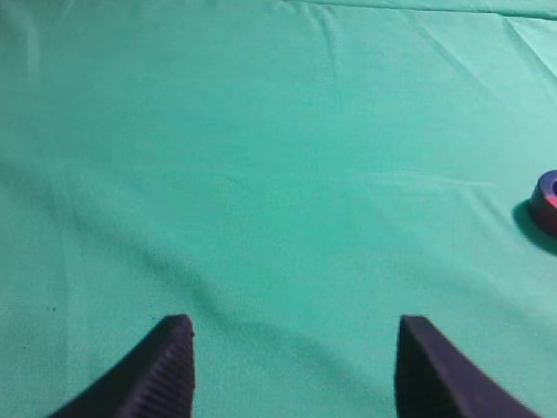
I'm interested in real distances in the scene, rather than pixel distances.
Question: What's the straight distance from the spot at pixel [9, 13] over to the spot at pixel [265, 29]?
Answer: 229 mm.

Question: distance camera the spot at pixel [427, 128]
Answer: 398 mm.

Question: Camera-wise, the spot at pixel [381, 202] or the spot at pixel [9, 13], which is closer?
Answer: The spot at pixel [381, 202].

Question: Checking: how far is the spot at pixel [265, 29] from my camera right now?
Answer: 513 mm.

Question: Guess how far the spot at pixel [352, 9] is from the lens.
Answer: 566 mm.

Question: Tell me how much more distant the spot at pixel [264, 24] is than the spot at pixel [476, 340].
Answer: 269 mm.

Question: how far the spot at pixel [381, 202] from the spot at pixel [352, 9]
Answer: 312 mm.

